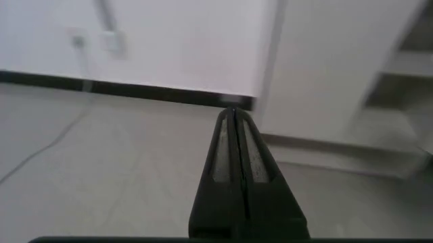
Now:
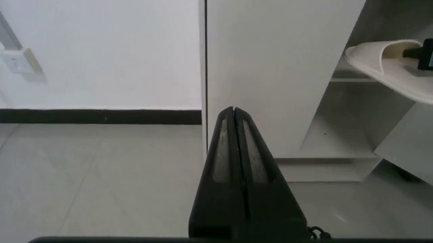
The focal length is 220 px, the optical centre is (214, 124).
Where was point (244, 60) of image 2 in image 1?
[310, 45]
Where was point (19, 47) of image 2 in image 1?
[111, 29]
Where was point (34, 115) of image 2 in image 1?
[111, 88]
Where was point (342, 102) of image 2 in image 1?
[388, 99]
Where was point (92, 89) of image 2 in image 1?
[162, 69]
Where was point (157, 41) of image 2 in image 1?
[225, 31]
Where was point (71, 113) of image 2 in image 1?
[141, 88]
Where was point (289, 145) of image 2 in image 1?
[335, 128]
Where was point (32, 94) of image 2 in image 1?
[113, 69]
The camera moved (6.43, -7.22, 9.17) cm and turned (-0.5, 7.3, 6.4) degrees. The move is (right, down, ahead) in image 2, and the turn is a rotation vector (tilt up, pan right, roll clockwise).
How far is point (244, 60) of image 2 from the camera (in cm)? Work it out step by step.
Same point in image 1: (310, 45)
Lens distortion: small
With the camera's turn undone = (310, 45) rotated by (0.5, -7.3, -6.4) degrees = (270, 38)
Disparity in x = 270 − 244 = 26 px
Pixels from centre = 270 − 214 = 56 px
Depth = (focal length × move right − pixels from centre × move ahead) ÷ disparity = (220 × 6.43 − 56 × 9.17) ÷ 26 = (1414.6 − 513.52) ÷ 26 = 901.08 ÷ 26 = 34.7 cm
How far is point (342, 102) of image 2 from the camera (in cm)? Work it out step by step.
Same point in image 1: (388, 99)
Lens distortion: small
With the camera's turn undone = (388, 99) rotated by (0.5, -7.3, -6.4) degrees = (343, 83)
Disparity in y = 83 − 102 = -19 px
Pixels from centre = 83 − 124 = -41 px
Depth = (focal length × move down − pixels from centre × move ahead) ÷ disparity = (220 × (-7.22) − (-41) × 9.17) ÷ (-19) = (-1588.4 − (-375.97)) ÷ (-19) = -1212.43 ÷ (-19) = 63.8 cm
